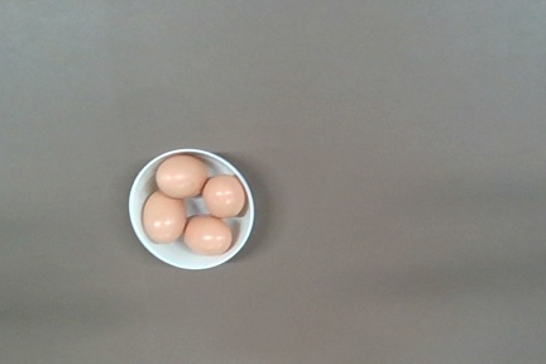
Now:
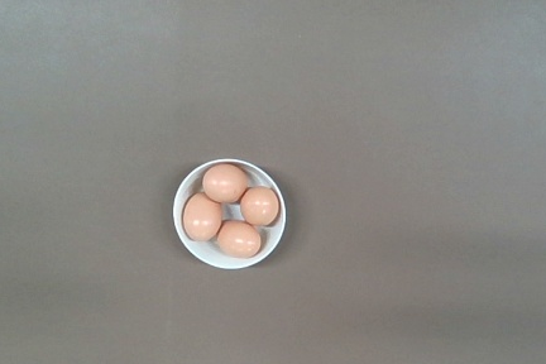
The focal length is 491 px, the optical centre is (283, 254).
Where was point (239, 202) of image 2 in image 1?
[201, 195]
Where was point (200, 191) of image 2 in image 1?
[157, 189]
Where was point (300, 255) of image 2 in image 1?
[279, 243]
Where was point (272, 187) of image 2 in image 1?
[234, 174]
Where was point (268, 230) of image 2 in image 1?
[239, 221]
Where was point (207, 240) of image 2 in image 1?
[174, 241]
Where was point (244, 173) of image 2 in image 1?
[202, 162]
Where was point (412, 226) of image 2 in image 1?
[398, 194]
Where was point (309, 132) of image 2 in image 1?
[267, 106]
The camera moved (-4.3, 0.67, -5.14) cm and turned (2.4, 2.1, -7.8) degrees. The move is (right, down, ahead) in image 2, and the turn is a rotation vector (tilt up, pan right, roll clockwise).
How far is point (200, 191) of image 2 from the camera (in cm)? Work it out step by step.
Same point in image 1: (157, 189)
Lens distortion: small
Corrected for the turn = (157, 189) rotated by (-2.4, -2.1, 7.8) degrees = (147, 191)
Parallax in x = 147 - 200 = -53 px
Pixels from centre = 147 - 283 = -136 px
Depth = (focal length · move right - pixels from centre · move ahead) / parallax = (491 · (-4.3) - (-136) · (-5.14)) / (-53) = (-2111.3 - 699.04) / (-53) = -2810.34 / (-53) = 53.0 cm
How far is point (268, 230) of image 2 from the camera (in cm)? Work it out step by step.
Same point in image 1: (239, 221)
Lens distortion: small
Corrected for the turn = (239, 221) rotated by (-2.4, -2.1, 7.8) degrees = (224, 235)
Parallax in x = 224 - 268 = -44 px
Pixels from centre = 224 - 283 = -59 px
Depth = (focal length · move right - pixels from centre · move ahead) / parallax = (491 · (-4.3) - (-59) · (-5.14)) / (-44) = (-2111.3 - 303.26) / (-44) = -2414.56 / (-44) = 54.9 cm
